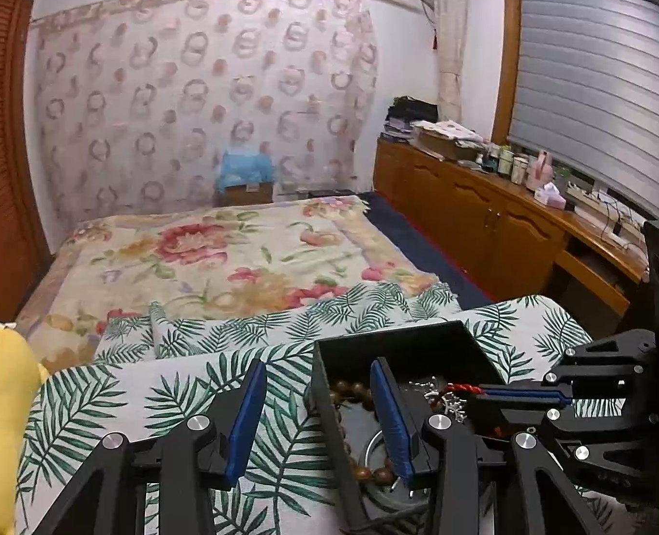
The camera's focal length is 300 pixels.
Is there a circle-patterned curtain in view?
yes
I'd like to know the distance between the point at 236,71 and the point at 224,178. Report lengths in millimeters.
713
Camera-to-flowered bed near 222,257 range? Report lengths in millimeters.
909
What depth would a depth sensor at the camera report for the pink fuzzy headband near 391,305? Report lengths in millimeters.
no pink fuzzy headband in this image
